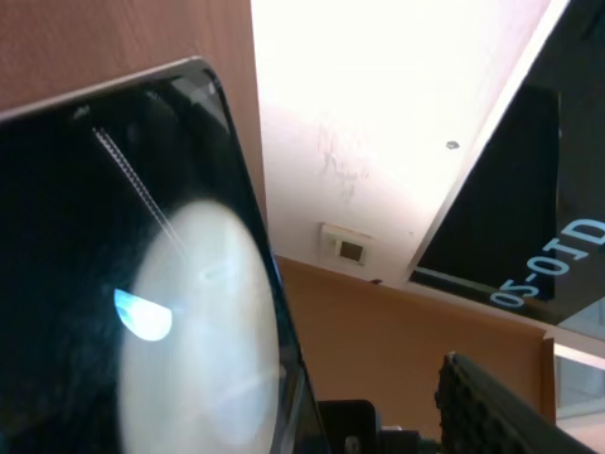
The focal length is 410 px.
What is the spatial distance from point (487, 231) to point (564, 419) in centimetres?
137.4

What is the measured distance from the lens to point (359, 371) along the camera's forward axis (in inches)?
38.25

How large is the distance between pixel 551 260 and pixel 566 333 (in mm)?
344

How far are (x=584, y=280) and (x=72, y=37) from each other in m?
0.978

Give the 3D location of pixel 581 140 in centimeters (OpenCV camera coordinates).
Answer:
(41.4, -12.8, 57.1)

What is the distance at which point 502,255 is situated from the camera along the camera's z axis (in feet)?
2.803

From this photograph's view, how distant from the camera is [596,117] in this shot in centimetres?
53.7

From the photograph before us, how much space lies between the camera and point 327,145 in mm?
745

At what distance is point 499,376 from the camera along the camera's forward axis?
3.170 ft

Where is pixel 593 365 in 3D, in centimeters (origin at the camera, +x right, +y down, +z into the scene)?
(77.6, 37.0, 102.4)

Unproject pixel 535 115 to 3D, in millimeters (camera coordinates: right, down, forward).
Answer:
(337, -162, 565)

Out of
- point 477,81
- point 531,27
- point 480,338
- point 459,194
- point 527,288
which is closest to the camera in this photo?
point 531,27

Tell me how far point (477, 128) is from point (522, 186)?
158 mm

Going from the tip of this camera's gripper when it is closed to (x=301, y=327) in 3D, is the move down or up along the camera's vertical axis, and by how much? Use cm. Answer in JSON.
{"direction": "down", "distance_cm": 21.8}

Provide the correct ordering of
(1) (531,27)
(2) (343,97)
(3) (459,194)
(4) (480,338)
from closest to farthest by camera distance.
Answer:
(1) (531,27) < (2) (343,97) < (3) (459,194) < (4) (480,338)

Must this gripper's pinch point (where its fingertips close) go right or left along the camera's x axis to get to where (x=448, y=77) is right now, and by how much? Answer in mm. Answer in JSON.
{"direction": "right", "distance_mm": 196}

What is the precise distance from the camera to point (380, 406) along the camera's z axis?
0.929m

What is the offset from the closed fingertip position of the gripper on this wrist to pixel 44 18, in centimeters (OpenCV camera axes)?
(-17.6, -17.1, 18.7)

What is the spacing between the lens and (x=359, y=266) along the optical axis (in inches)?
41.64

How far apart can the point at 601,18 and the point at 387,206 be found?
47.2cm

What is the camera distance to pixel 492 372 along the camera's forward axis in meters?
0.970

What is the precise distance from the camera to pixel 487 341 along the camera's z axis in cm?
101.3

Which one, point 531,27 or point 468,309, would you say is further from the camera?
point 468,309

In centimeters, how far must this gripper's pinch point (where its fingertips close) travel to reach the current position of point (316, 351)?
94.6

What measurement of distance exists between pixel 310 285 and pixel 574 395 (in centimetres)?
124.2

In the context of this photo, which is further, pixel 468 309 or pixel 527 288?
pixel 468 309

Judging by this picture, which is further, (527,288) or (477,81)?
(527,288)
